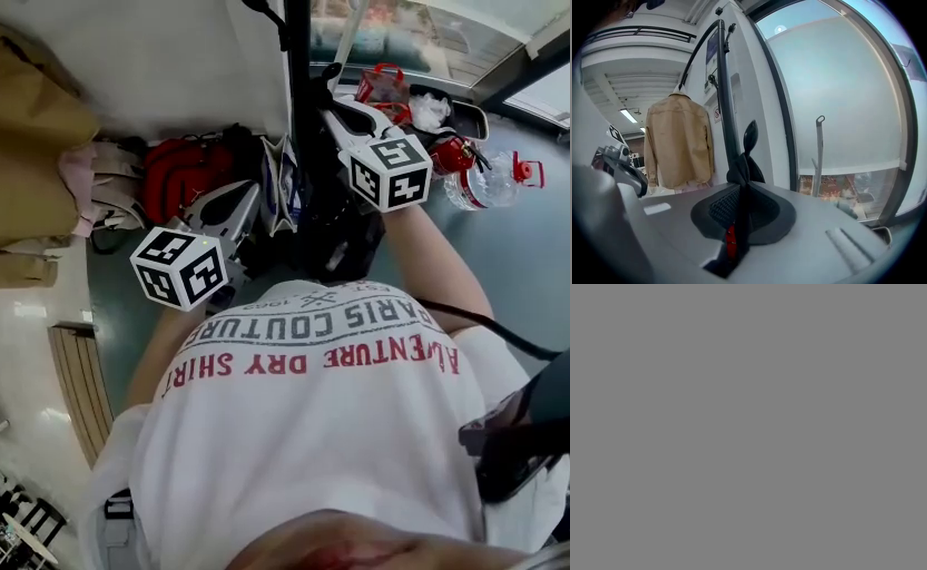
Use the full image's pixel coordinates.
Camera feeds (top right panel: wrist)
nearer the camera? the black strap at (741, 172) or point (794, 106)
the black strap at (741, 172)

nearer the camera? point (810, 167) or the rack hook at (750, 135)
the rack hook at (750, 135)

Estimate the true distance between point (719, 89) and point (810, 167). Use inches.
27.2 inches

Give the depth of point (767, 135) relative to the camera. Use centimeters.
32.6 centimeters

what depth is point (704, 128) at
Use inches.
24.9 inches

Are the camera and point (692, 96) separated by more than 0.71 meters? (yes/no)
yes

